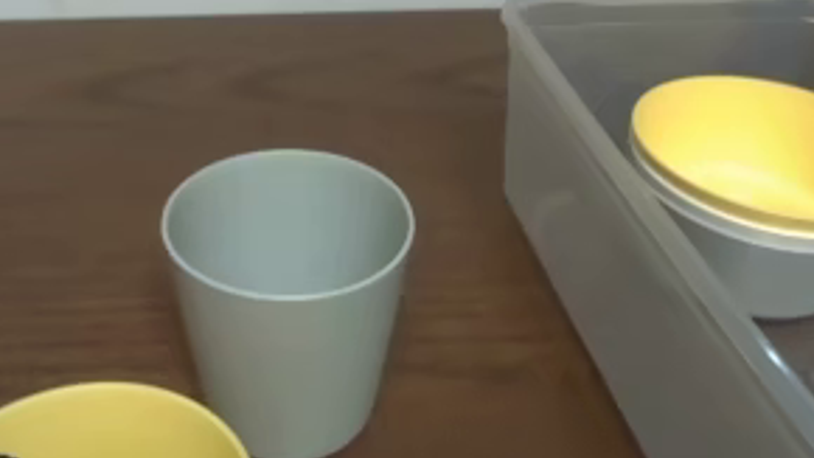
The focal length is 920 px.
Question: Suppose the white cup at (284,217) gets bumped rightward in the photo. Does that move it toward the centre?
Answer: Yes.

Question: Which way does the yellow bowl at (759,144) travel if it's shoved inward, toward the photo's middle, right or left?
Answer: Left.

